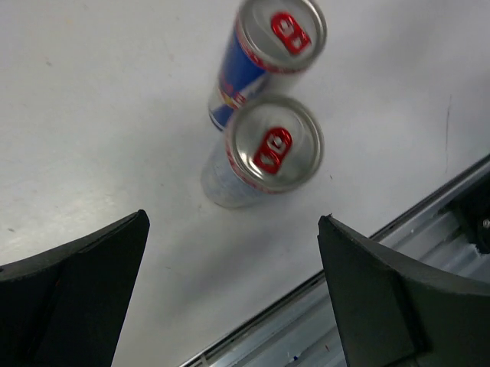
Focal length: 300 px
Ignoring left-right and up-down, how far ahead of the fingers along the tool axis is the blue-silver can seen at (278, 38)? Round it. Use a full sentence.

Measured along the approach axis, the fingertips are short of the blue-silver can seen at (278, 38) by 9 centimeters.

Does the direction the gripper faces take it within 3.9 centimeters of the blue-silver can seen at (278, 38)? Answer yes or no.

No.

